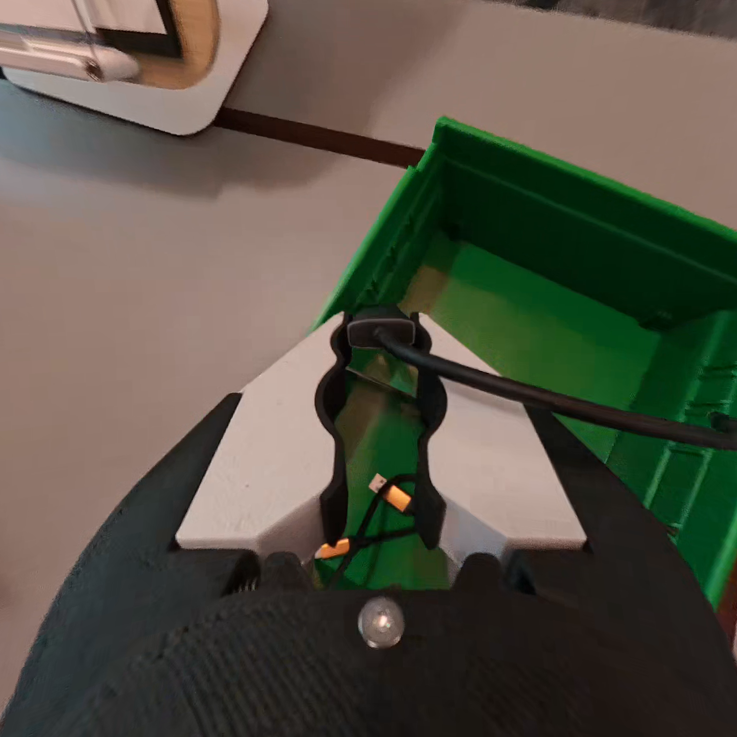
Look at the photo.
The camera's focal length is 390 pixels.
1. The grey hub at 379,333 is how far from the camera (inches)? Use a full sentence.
The camera sees the grey hub at 379,333 at a depth of 4.6 in.
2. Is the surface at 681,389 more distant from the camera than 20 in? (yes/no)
no
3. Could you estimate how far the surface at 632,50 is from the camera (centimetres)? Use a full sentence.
From the viewpoint of this photo, the surface at 632,50 is 31.1 cm away.
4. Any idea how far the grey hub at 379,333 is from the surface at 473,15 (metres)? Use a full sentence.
The segment joining the grey hub at 379,333 and the surface at 473,15 has a length of 0.385 m.
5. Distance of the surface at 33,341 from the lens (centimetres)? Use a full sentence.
The distance from the camera to the surface at 33,341 is 33.1 cm.
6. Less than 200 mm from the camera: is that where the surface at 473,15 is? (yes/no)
no
